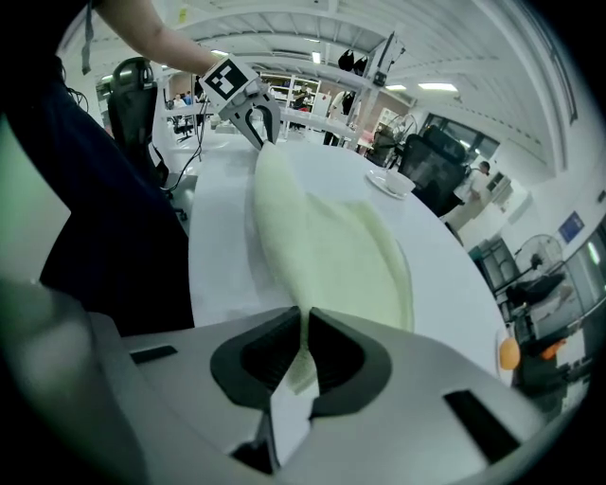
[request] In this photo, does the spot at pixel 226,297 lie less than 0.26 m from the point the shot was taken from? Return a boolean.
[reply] true
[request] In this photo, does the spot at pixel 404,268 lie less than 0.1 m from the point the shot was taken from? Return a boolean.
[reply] false
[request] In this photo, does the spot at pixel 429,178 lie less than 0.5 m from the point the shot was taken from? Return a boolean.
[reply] false
